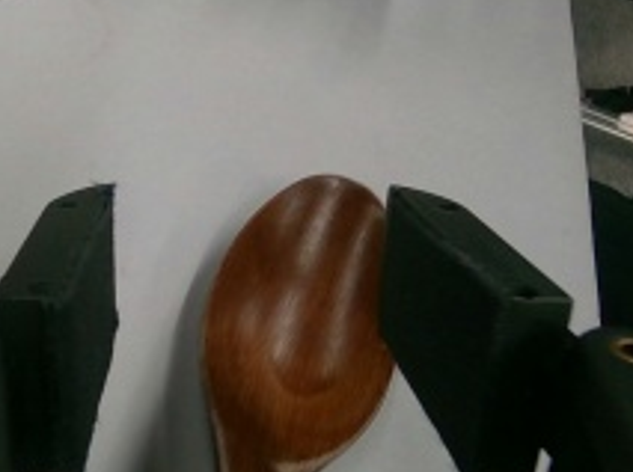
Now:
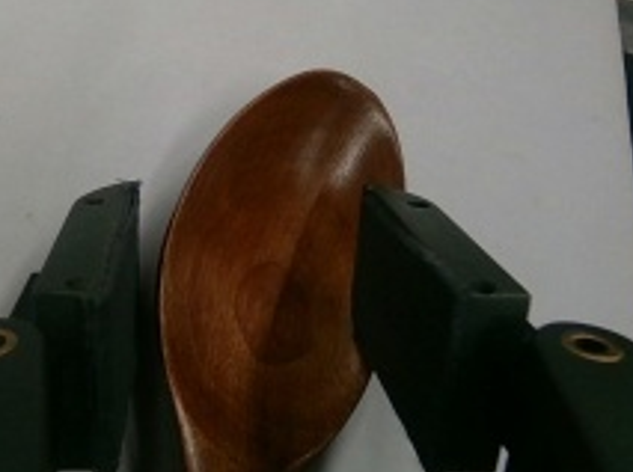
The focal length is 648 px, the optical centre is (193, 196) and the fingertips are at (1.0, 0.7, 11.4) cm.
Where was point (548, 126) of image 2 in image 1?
[526, 233]
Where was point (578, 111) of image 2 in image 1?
[550, 223]
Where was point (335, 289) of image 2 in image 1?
[354, 339]
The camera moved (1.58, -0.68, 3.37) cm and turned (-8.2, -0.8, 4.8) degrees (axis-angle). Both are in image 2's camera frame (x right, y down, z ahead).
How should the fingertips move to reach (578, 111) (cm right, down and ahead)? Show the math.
Same point in image 1: (550, 223)
Lens distortion: small
Corrected for the turn = (550, 223) rotated by (8.2, 0.8, -4.8) degrees = (562, 99)
Disparity in x = 562 - 578 = -16 px
Pixels from centre = 562 - 193 = 369 px
Depth = (focal length · move right - pixels from centre · move ahead) / disparity = (648 · 1.58 - 369 · 3.37) / (-16) = (1023.84 - 1243.53) / (-16) = -219.69 / (-16) = 13.7 cm
Right of the camera = (x - centre x) · depth / focal length = (578 - 193) · 13.7 / 648 = 8.1 cm
Down from the camera = (y - centre y) · depth / focal length = (111 - 196) · 13.7 / 648 = -1.8 cm
Offset = (right, down, depth) - fingertips = (8.1, -1.8, 13.7) - (1.0, 0.7, 11.4) = (7.1, -2.5, 2.3) cm
Between the fingers? no
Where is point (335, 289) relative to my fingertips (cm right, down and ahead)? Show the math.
Same point in image 1: (354, 339)
Lens distortion: small
Corrected for the turn = (354, 339) rotated by (8.2, 0.8, -4.8) degrees = (368, 231)
Disparity in y = 231 - 289 = -58 px
Pixels from centre = 231 - 196 = 35 px
Depth = (focal length · move down - pixels from centre · move ahead) / disparity = (648 · (-0.68) - 35 · 3.37) / (-58) = (-440.64 - 117.95) / (-58) = -558.59 / (-58) = 9.6 cm
Right of the camera = (x - centre x) · depth / focal length = (335 - 193) · 9.6 / 648 = 2.1 cm
Down from the camera = (y - centre y) · depth / focal length = (289 - 196) · 9.6 / 648 = 1.4 cm
Offset = (right, down, depth) - fingertips = (2.1, 1.4, 9.6) - (1.0, 0.7, 11.4) = (1.1, 0.7, -1.8) cm
Between the fingers? yes
